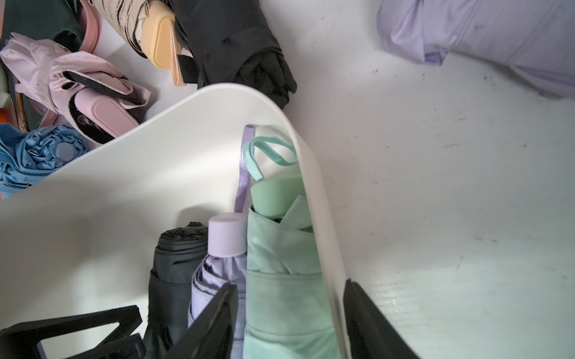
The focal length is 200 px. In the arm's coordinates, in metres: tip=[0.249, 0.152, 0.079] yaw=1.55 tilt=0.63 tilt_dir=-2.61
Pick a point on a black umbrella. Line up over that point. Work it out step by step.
Black umbrella: pixel (222, 29)
Going straight down, the gripper lands at: (300, 277)
Offset right in the picture ≈ -0.056 m
Offset up in the picture ≈ 0.148 m
Picture right, in the arm's axes = (cos(yaw), sin(yaw)) = (cos(1.55), sin(1.55)) = (0.021, 1.000)
Picture up, in the arm's axes = (-sin(yaw), cos(yaw)) = (-1.000, 0.021)
Move = offset right × picture right + offset up × picture up = -0.056 × (0.021, 1.000) + 0.148 × (-1.000, 0.021) = (-0.149, -0.053) m
Target = tip + move = (0.249, 0.152) + (-0.149, -0.053) = (0.100, 0.099) m
Length of the move = √((-0.149)² + (-0.053)²) = 0.158 m
Lined up before the move (within 0.02 m)? 0.158 ≥ 0.02, so no
